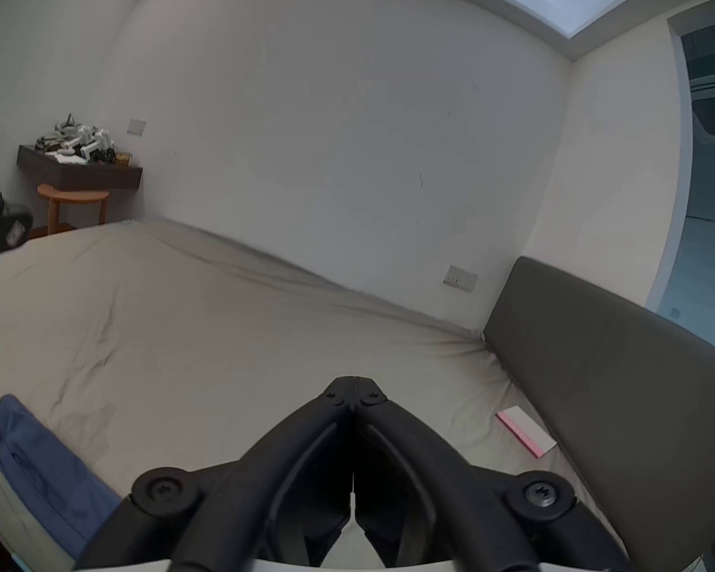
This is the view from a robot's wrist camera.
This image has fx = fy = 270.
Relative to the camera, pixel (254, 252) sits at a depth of 1.37 m.
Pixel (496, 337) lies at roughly 1.26 m from the camera.
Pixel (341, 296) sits 1.26 m from the camera.
